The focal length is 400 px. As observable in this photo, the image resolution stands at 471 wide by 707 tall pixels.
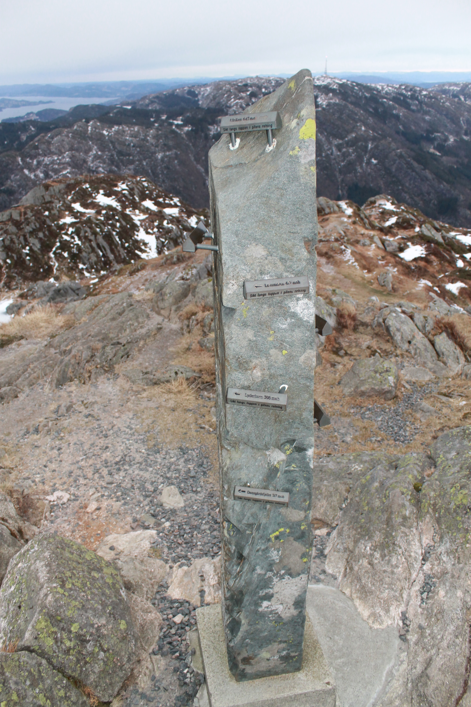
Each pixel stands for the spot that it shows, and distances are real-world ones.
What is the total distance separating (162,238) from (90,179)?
62.7ft

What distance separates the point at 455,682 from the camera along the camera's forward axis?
4.23 meters

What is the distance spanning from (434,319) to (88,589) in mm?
15986

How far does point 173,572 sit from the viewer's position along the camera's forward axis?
6594mm

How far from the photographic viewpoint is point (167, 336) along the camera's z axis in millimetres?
15797

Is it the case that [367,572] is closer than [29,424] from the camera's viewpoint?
Yes

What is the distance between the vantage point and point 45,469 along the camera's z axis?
9.55m

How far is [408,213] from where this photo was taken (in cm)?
5769

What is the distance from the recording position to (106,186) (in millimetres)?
67625

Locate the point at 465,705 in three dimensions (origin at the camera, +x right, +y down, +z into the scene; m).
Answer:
(2.31, 3.54, 4.06)

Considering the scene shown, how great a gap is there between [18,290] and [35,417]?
40.6 meters

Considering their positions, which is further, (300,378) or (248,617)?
(248,617)

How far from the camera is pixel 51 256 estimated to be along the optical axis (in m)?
51.9

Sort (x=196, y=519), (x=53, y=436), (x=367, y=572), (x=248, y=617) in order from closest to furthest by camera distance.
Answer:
(x=248, y=617) < (x=367, y=572) < (x=196, y=519) < (x=53, y=436)

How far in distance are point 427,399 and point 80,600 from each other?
418 inches

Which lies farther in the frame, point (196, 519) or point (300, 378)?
point (196, 519)

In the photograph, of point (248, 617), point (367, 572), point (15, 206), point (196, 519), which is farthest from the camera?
point (15, 206)

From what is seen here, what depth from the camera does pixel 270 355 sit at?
337 cm

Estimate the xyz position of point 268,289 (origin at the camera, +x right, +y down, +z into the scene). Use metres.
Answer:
(0.26, -0.49, 3.13)

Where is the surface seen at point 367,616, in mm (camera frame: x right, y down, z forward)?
(1749, 3466, 5344)

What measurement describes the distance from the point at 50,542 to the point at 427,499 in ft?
16.7

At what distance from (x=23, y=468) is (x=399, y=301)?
61.3 feet

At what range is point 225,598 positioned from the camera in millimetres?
4324
